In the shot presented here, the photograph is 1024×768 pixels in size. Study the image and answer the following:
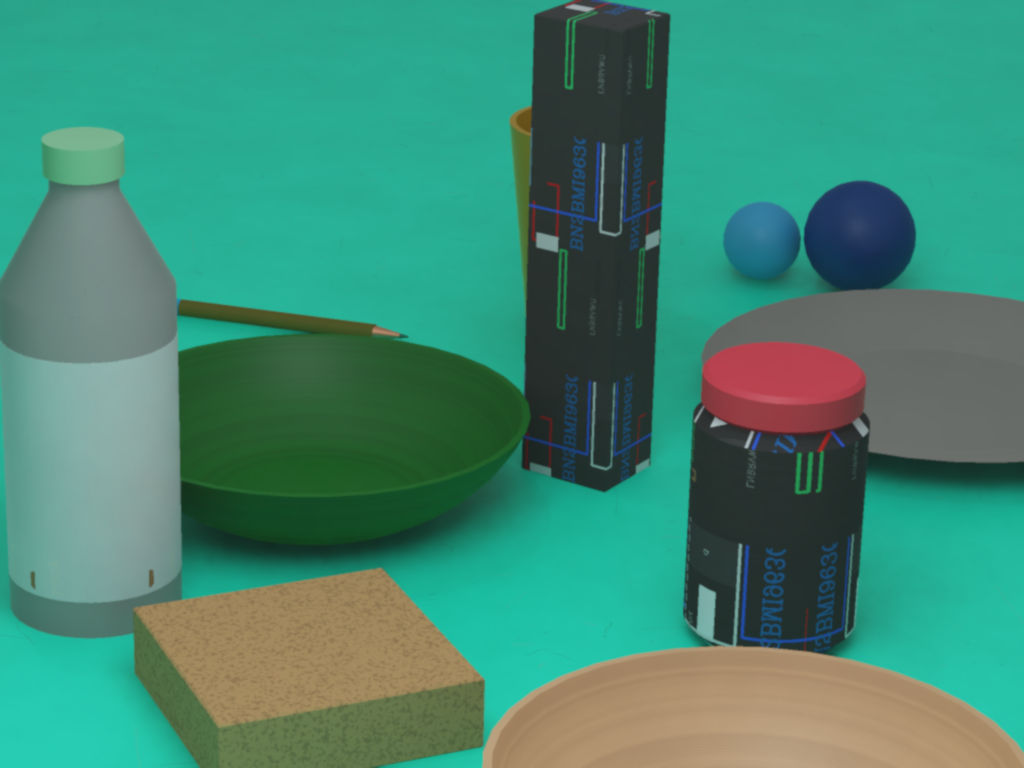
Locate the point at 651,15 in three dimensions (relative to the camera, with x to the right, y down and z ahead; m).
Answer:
(0.057, -0.151, 1.212)

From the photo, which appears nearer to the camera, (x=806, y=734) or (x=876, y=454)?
(x=806, y=734)

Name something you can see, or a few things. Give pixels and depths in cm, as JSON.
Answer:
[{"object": "box", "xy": [594, 239], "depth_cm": 122.7}]

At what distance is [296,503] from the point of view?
3.768ft

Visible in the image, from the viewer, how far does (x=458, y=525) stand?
1.228 m

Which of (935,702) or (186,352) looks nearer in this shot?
(935,702)

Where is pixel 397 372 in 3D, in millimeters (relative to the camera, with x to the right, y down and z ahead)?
(-50, -5, 1303)

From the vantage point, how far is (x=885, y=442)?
130.8 centimetres

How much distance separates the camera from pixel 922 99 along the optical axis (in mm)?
1848

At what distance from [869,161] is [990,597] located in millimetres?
587

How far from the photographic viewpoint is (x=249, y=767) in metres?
1.013

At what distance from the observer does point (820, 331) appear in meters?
1.423

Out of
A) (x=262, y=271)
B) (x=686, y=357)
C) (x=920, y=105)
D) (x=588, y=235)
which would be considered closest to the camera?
(x=588, y=235)

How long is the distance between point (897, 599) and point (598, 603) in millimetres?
119

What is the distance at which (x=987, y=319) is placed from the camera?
143.8 centimetres

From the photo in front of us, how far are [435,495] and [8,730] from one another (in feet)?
0.671

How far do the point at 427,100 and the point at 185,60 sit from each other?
0.175m

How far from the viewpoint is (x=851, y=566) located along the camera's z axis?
3.654 ft
